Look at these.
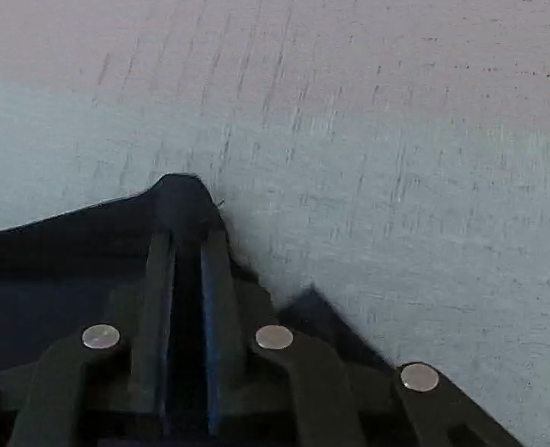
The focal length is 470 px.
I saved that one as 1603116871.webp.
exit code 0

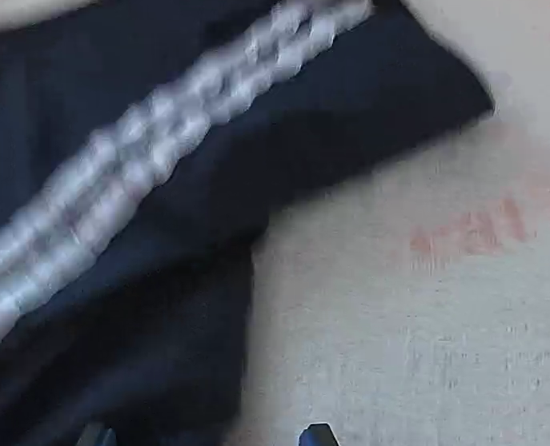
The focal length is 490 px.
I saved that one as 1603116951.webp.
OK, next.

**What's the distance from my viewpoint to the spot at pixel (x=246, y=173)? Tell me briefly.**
The depth is 14 cm.

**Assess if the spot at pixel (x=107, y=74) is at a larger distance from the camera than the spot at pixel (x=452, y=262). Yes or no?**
yes

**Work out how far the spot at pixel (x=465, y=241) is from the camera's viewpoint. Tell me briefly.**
It's about 14 cm away.

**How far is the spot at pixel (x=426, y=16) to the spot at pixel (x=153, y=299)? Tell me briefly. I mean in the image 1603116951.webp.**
Roughly 15 cm in a straight line.

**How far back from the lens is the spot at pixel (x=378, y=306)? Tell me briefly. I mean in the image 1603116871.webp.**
The camera is 13 cm from the spot at pixel (x=378, y=306).

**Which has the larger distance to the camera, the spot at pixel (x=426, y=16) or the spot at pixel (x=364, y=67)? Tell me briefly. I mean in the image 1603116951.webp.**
The farther one is the spot at pixel (x=426, y=16).

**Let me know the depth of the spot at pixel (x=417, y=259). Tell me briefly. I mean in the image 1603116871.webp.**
That's 13 cm.

